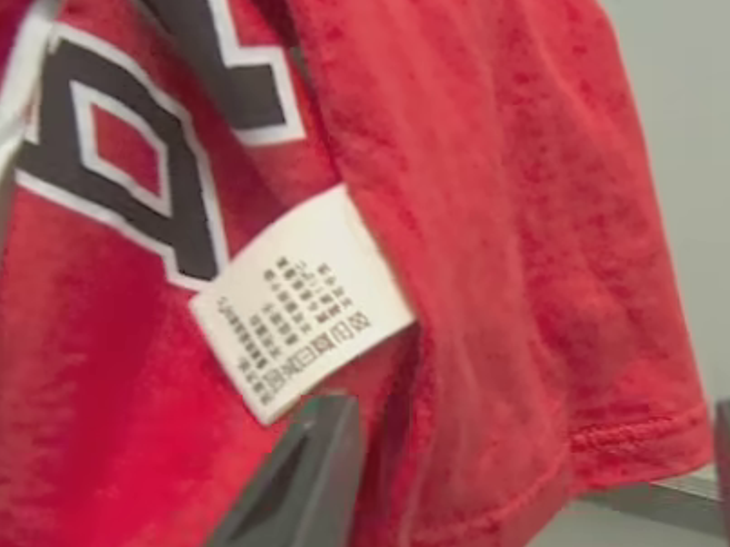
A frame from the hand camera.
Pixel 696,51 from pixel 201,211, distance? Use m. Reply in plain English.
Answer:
0.559 meters
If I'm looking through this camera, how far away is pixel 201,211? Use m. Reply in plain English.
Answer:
The camera is 0.160 meters from pixel 201,211.
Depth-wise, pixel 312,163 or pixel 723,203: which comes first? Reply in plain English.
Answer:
Pixel 312,163 is nearer.
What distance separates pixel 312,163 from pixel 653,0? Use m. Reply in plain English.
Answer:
Approximately 0.562 meters.
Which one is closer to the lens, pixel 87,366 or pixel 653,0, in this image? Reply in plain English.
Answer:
Pixel 87,366 is closer to the camera.
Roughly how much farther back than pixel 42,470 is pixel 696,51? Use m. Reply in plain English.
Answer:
0.480 meters behind.
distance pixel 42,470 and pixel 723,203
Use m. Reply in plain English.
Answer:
It comes to 0.605 meters.
